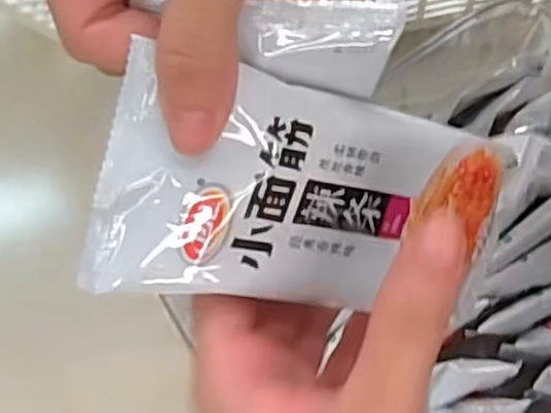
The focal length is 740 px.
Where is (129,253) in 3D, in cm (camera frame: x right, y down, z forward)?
(-4.1, 1.3, 20.7)

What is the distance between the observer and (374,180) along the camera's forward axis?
0.721ft

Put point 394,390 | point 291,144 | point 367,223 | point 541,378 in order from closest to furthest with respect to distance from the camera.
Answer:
point 394,390 < point 291,144 < point 367,223 < point 541,378

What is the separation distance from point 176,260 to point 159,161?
29 mm

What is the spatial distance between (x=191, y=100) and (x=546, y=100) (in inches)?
13.41

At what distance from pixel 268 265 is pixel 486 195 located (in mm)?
75

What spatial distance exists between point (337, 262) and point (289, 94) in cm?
5.6

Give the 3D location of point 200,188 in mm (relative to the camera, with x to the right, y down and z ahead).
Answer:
(-21, -5, 204)

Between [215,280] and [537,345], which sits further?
[537,345]

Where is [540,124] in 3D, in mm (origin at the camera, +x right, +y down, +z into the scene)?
(166, -51, 467)

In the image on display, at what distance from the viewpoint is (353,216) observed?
0.221 metres

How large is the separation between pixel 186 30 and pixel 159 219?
56 mm

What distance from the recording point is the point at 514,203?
0.466 meters

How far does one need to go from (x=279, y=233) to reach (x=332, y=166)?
0.025m

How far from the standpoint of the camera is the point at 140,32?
190mm

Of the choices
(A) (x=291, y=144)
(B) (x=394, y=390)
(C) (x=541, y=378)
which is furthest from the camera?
(C) (x=541, y=378)

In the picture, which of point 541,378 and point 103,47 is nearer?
point 103,47

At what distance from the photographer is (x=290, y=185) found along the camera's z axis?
209 mm

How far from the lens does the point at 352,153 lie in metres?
0.213

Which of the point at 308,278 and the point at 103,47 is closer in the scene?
the point at 103,47

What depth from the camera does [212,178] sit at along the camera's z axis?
0.667ft

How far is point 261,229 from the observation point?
21.3 cm

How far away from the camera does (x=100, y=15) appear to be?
19.2 cm
